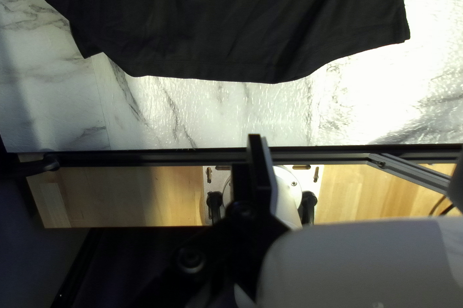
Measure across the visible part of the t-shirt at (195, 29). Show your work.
Physical size ~ 40.8 cm
Endpoints: (70, 29), (408, 29)
Size in the image = 408 - 70 = 338 px
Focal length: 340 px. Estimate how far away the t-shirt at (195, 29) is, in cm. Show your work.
Distance = focal length * physical size / size in the image = 340 * 40.8 / 338 = 41.0 cm
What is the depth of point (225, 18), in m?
0.407
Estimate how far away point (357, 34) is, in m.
0.415
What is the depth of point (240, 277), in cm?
11.1
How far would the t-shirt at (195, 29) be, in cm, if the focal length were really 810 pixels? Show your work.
Distance = focal length * physical size / size in the image = 810 * 40.8 / 338 = 97.8 cm
